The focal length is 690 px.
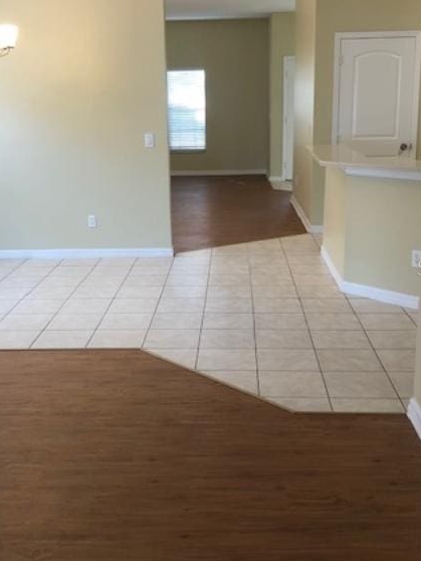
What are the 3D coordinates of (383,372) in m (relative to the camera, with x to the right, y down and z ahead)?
(0.94, 0.50, 3.80)

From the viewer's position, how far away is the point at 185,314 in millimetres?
4842

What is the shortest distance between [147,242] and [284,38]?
5539 mm

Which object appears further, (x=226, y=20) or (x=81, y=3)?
(x=226, y=20)

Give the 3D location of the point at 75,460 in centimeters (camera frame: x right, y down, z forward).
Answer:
(-58, 78, 298)

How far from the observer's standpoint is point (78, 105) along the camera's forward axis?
6.13 metres

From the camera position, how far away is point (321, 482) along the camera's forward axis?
279cm

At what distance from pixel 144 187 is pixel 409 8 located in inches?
121

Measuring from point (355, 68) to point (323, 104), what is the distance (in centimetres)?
45

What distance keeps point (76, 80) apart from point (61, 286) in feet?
6.22

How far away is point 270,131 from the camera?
11.0 m

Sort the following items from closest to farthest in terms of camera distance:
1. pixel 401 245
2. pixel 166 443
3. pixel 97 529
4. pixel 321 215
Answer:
1. pixel 97 529
2. pixel 166 443
3. pixel 401 245
4. pixel 321 215

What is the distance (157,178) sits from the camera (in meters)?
6.29

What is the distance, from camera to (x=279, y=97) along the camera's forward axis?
418 inches

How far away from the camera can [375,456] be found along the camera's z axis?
2979 millimetres

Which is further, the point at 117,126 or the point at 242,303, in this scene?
the point at 117,126

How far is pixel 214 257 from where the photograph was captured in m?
6.46

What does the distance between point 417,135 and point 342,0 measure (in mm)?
1518

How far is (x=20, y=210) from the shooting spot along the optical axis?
6.39m

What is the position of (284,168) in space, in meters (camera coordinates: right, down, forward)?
(1.19, -1.80, 11.06)

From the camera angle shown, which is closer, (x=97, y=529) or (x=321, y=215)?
(x=97, y=529)

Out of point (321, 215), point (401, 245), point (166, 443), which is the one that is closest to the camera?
point (166, 443)

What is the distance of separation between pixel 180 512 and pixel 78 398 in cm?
116
